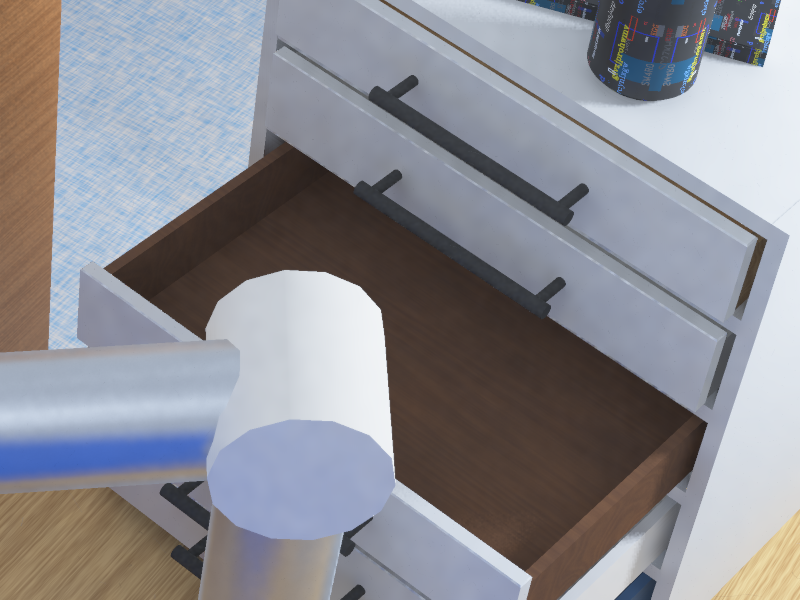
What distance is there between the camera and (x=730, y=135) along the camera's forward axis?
1.576 metres

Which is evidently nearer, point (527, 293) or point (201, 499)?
point (527, 293)

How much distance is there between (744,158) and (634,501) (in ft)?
0.804

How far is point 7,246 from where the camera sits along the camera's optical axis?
2314mm

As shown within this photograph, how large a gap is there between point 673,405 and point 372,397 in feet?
1.508

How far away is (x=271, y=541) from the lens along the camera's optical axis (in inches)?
55.45

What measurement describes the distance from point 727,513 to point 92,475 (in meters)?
0.589

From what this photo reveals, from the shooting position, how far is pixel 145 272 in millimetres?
1737

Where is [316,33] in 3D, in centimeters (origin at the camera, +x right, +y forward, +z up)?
(-5.7, 169.2, 18.1)

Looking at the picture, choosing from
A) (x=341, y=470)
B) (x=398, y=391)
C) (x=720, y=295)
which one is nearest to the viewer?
(x=341, y=470)

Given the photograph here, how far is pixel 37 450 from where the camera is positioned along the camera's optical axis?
133.1 cm

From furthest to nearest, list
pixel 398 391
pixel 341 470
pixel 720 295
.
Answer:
pixel 398 391 → pixel 720 295 → pixel 341 470

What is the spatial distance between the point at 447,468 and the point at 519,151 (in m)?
0.227

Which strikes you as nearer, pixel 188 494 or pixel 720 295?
pixel 720 295

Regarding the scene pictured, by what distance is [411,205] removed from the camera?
1.719 meters

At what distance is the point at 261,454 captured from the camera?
1.327 meters

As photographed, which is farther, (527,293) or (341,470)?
(527,293)

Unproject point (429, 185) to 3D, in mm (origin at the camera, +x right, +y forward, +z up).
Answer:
(20, 1696, 78)

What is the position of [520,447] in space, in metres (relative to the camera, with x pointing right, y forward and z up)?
(0.083, 1.710, -0.101)

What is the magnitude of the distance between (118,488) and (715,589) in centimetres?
45.4

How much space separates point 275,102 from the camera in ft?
5.771

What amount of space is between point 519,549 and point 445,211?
0.775 ft

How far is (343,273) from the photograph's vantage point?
180.6cm
